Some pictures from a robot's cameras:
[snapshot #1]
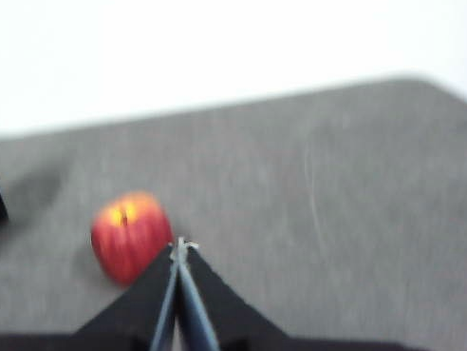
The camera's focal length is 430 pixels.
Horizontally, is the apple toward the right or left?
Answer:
Left.
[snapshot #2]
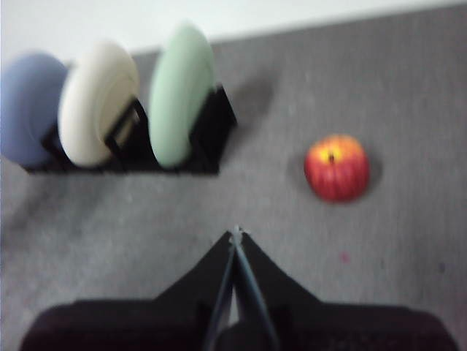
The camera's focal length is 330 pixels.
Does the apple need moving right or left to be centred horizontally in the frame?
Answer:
Left.
